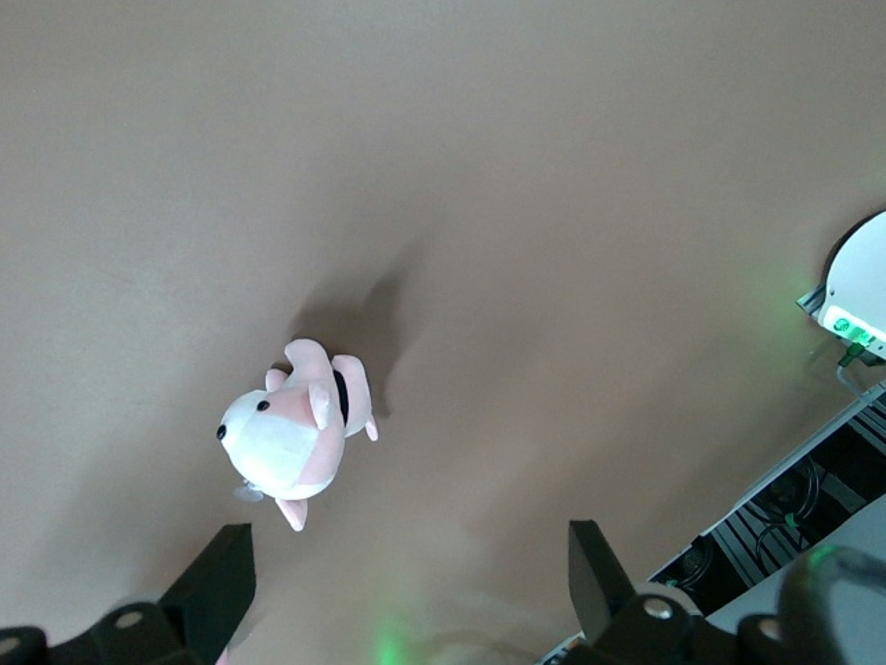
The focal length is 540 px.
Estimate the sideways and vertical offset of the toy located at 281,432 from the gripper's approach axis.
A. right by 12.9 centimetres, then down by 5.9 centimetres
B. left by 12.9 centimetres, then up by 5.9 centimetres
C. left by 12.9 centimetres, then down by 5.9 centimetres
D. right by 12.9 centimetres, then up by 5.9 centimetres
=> C.
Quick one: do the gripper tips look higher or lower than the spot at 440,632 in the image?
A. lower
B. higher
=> B.
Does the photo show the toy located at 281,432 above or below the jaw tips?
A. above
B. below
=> A.
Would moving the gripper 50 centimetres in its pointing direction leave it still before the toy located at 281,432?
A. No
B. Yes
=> A.
